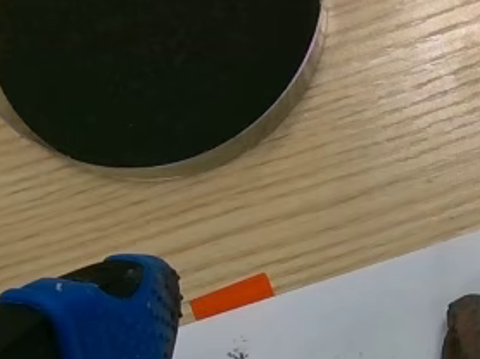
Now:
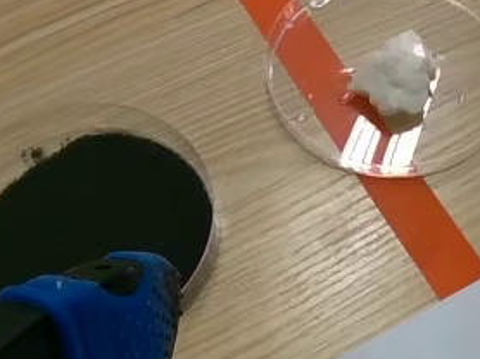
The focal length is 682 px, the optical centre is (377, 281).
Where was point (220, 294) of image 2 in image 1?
[311, 124]
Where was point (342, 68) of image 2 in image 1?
out of view
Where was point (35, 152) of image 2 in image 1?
out of view
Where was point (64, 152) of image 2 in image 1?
out of view
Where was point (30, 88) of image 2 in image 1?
out of view
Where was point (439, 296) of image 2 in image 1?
out of view
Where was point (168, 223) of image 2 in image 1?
[259, 14]
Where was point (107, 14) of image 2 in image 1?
out of view
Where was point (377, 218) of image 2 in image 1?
out of view
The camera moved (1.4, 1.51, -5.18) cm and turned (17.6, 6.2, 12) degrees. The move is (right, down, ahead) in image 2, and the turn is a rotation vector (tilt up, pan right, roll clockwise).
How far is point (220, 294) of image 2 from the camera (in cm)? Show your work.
In image 1: (311, 124)
Lens distortion: small
With the camera's turn undone = (311, 124) rotated by (-17.6, -6.2, -12) degrees = (228, 359)
Disparity in y = 359 - 294 = 65 px
Pixels from centre = 359 - 281 = 78 px
Depth = (focal length * move down - pixels from centre * move ahead) / disparity = (682 * 1.51 - 78 * (-5.18)) / 65 = (1029.82 - (-404.04)) / 65 = 1433.86 / 65 = 22.1 cm
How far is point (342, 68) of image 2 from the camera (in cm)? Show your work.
In image 1: out of view, so can't triangulate
Estimated depth: about 25.5 cm
